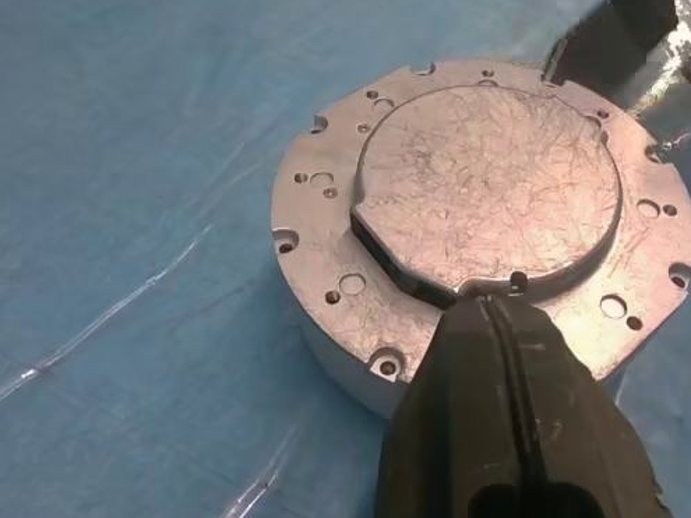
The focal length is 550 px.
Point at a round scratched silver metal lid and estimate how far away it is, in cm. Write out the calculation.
Position in the image: (461, 178)
Endpoints: (280, 260), (686, 193)
Span in pixels = sqrt((686 - 280)^2 + (260 - 193)^2) = 411 px
Physical span: about 9.2 cm
Distance from the camera = focal length * physical span / span in pixels = 550 * 9.2 / 411 = 12.3 cm
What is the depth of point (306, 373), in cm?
13.5
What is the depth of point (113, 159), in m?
0.172
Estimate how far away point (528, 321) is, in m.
0.088
